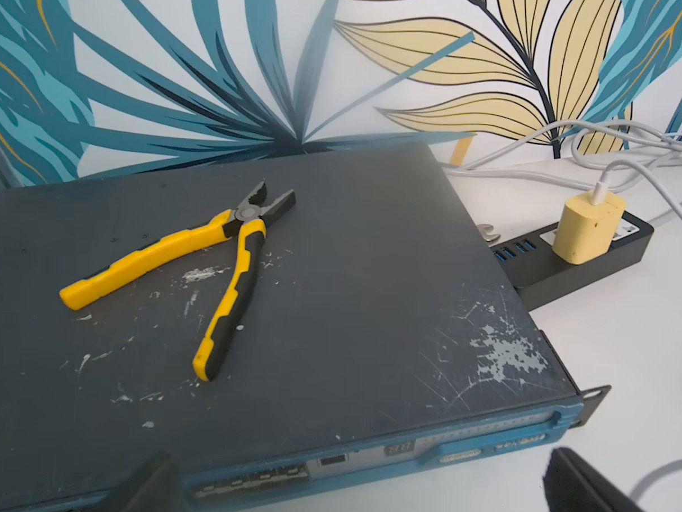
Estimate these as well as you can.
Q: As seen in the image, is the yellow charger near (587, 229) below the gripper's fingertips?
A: No.
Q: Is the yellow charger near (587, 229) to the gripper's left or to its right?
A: Right.
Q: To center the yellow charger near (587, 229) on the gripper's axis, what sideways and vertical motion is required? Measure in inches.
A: Right: 6.6 in / down: 1.0 in.
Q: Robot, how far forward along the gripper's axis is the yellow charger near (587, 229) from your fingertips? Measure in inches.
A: Around 7.7 in.
